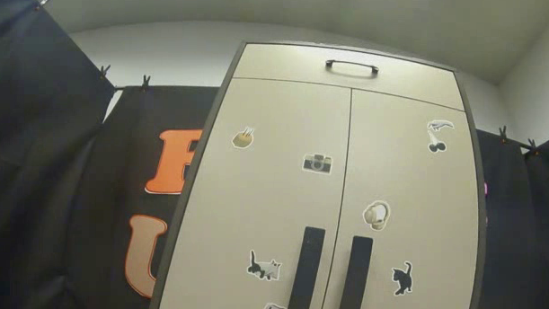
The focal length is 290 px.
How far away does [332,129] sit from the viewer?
1.330ft

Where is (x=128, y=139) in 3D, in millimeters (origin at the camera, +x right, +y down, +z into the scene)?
(-443, -67, 800)

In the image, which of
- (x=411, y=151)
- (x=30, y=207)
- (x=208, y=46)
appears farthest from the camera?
(x=208, y=46)

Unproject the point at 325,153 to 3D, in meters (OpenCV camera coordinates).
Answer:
(0.070, -0.003, 0.388)

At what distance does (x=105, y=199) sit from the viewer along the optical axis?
2.346ft

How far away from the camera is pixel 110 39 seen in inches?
72.76

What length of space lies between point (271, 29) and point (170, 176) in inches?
59.30

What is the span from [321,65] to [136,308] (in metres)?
0.766

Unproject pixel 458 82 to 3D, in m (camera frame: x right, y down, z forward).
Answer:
(0.334, -0.167, 0.435)

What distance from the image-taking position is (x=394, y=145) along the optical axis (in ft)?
1.270

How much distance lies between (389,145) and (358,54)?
218 millimetres

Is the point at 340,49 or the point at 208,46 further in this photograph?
the point at 208,46

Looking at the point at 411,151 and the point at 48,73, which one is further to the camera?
the point at 48,73

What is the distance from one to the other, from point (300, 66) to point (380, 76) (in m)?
0.135

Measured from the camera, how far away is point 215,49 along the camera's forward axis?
67.50 inches

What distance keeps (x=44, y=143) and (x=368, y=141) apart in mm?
832

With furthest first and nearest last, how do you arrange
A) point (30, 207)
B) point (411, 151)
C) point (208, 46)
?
point (208, 46) → point (30, 207) → point (411, 151)

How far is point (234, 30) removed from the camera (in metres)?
1.795

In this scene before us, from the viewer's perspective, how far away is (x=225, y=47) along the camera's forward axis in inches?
67.83

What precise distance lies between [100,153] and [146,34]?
1528mm

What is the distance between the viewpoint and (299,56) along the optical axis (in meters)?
0.488

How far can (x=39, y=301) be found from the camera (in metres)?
0.464
